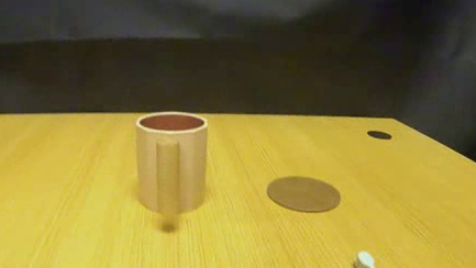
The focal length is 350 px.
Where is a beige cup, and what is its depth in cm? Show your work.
Pixel: (172, 133)
Opposite edges: (137, 164), (205, 164)
Size in pixels = 205 − 137 = 68 px
Real size ≈ 6.7 cm
Depth = focal length × real size ÷ size in pixels = 350 × 6.7 ÷ 68 = 34.5 cm
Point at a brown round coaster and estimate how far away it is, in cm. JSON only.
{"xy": [303, 193], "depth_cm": 39.1}
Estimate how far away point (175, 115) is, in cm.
37.5
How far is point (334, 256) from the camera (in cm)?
28.2
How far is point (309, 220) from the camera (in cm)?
33.9
